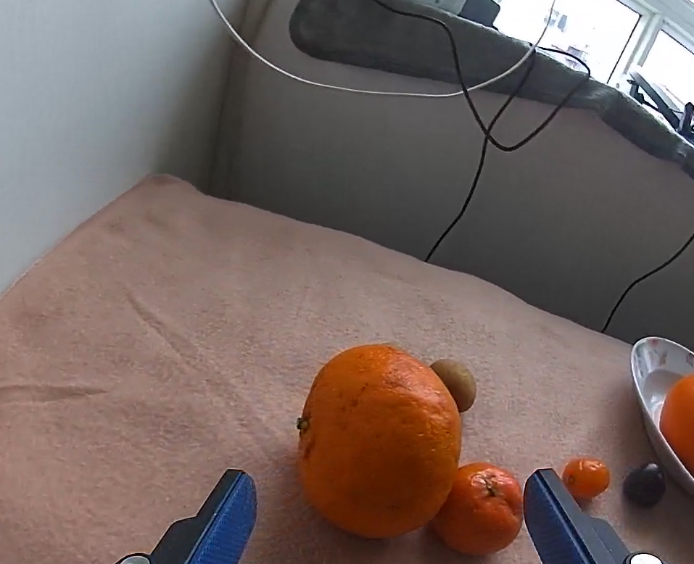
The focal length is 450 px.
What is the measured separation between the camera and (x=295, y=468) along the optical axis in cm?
17.4

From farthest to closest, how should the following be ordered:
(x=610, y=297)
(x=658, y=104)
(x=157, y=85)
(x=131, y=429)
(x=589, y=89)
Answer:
1. (x=658, y=104)
2. (x=610, y=297)
3. (x=589, y=89)
4. (x=157, y=85)
5. (x=131, y=429)

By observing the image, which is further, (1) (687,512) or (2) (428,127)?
(2) (428,127)

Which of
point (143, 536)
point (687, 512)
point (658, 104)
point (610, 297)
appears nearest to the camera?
point (143, 536)

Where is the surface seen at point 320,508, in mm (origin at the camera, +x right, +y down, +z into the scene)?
(-11, 78, 142)

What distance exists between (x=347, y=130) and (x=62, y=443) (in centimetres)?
37.7

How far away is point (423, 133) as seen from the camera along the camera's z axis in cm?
42.2

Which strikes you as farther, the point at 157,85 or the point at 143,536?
the point at 157,85

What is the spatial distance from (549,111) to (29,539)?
489 millimetres

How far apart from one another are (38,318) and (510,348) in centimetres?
28.6

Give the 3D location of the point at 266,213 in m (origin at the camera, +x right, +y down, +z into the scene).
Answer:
(-0.062, -0.054, 0.337)

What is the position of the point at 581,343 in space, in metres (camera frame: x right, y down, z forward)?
(0.187, 0.045, 0.318)

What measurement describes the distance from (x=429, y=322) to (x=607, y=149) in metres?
0.294

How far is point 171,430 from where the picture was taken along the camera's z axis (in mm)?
172

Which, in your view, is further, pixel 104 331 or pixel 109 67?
pixel 109 67

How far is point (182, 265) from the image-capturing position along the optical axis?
0.260 m

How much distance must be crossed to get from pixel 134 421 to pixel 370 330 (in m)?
0.141

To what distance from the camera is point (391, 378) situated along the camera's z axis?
5.52 inches

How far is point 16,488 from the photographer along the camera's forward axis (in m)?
0.125

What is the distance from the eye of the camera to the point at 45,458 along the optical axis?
140 mm

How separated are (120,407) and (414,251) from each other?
1.205ft

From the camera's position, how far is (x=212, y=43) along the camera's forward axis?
354 millimetres

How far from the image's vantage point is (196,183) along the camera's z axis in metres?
0.452
